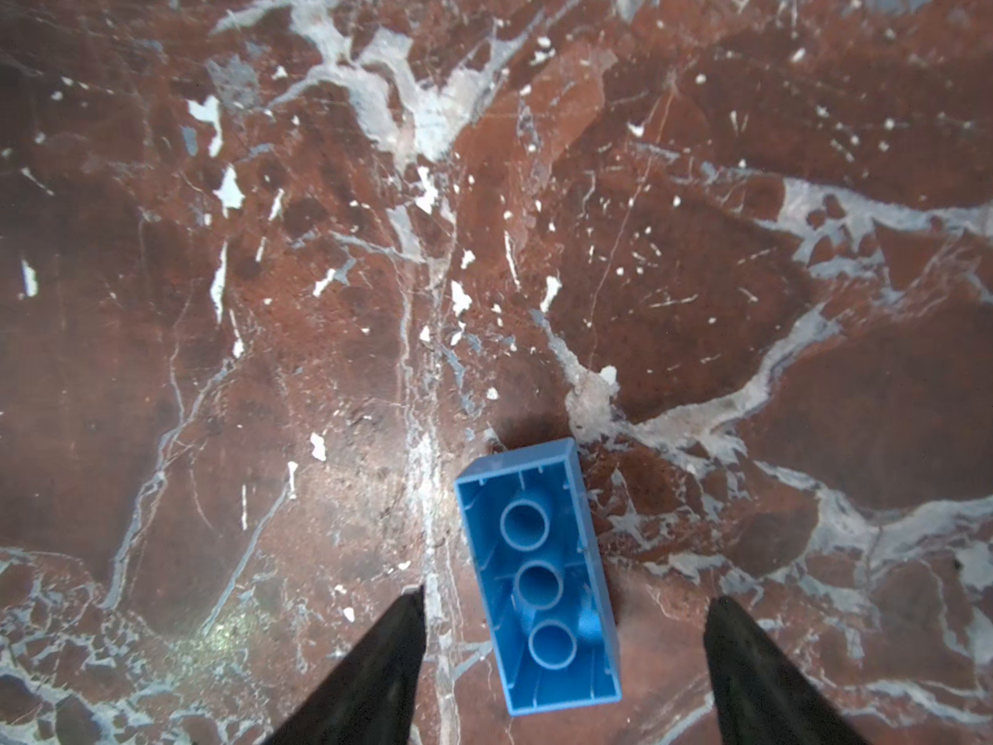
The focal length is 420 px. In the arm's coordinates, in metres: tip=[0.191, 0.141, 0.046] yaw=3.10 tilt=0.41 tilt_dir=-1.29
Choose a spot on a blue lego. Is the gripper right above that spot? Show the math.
Blue lego: pixel (522, 498)
Where the gripper would land: (562, 573)
Error right in the image ~ -0.010 m
Error up in the image ~ 0.020 m
Image right, in the arm's axes = (cos(yaw), sin(yaw)) = (cos(3.10), sin(3.10)) = (-0.999, 0.042)
Image up, in the arm's axes = (-sin(yaw), cos(yaw)) = (-0.042, -0.999)
Move = error right * image right + error up * image up = -0.010 * (-0.999, 0.042) + 0.020 * (-0.042, -0.999) = (0.009, -0.020) m
New position = tip + move = (0.191, 0.141) + (0.009, -0.020) = (0.200, 0.121) m
Distance to move = sqrt(0.009**2 + (-0.020)**2) = 0.022 m
Lined up (within 0.02 m)? 0.022 >= 0.02, so no
